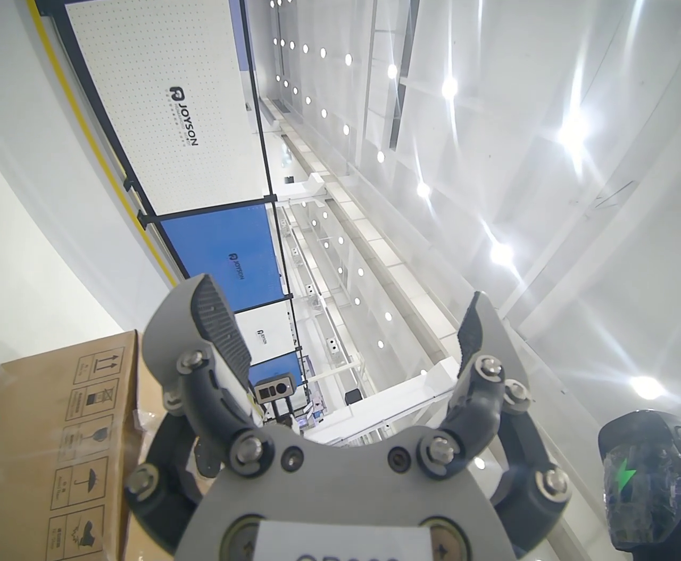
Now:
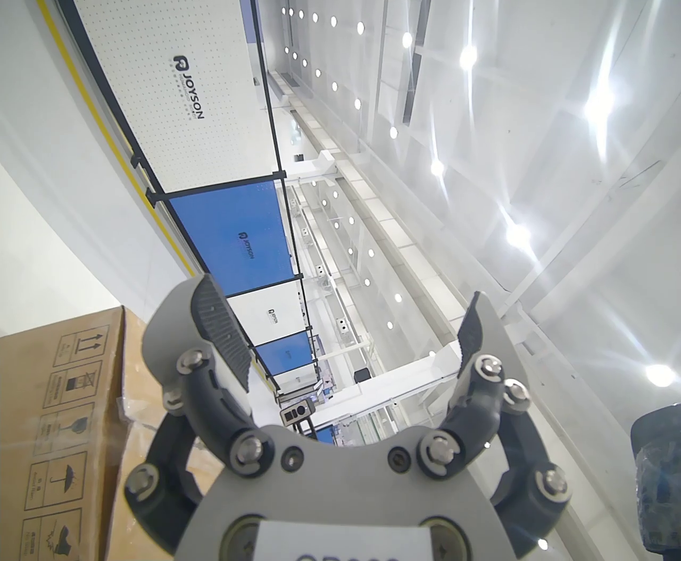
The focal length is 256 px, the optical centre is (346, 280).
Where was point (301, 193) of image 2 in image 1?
[291, 214]
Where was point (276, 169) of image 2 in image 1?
[267, 192]
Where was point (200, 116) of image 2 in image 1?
[194, 143]
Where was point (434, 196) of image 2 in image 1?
[421, 217]
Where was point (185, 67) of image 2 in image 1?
[181, 97]
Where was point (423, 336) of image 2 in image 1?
[414, 354]
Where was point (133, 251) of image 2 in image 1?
[123, 272]
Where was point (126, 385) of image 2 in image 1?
[140, 400]
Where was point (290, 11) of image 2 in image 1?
[282, 42]
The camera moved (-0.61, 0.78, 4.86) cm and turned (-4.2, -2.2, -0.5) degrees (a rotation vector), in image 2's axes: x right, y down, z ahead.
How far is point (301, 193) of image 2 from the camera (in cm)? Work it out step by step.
In image 1: (291, 214)
Lens distortion: small
Corrected for the turn = (291, 214) rotated by (4.2, 2.2, 0.5) degrees = (301, 194)
Disparity in y = 194 − 193 = 1 px, too small to triangulate
Depth by eye ≈ 1085.8 cm
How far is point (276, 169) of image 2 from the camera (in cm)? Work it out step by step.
In image 1: (267, 192)
Lens distortion: small
Corrected for the turn = (267, 192) rotated by (4.2, 2.2, 0.5) degrees = (276, 171)
Disparity in y = 171 − 169 = 2 px, too small to triangulate
Depth by eye ≈ 228.2 cm
